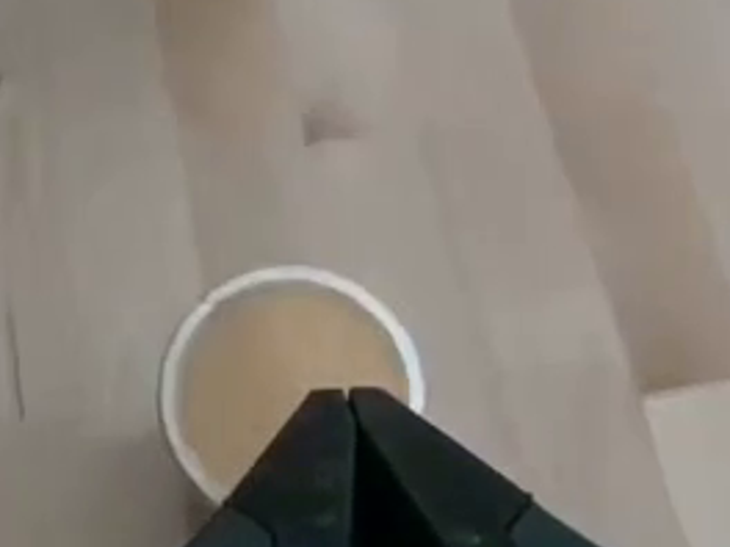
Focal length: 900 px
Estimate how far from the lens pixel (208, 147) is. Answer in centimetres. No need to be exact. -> Depth: 34 centimetres.
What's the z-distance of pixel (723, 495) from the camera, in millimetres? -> I'd estimate 312 millimetres.
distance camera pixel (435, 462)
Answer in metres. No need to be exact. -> The camera is 0.08 metres from pixel (435, 462).
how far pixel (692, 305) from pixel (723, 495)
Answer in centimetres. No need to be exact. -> Looks like 7 centimetres.
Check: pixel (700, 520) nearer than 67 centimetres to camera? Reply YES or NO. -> YES
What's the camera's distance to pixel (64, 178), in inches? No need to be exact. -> 13 inches or so.
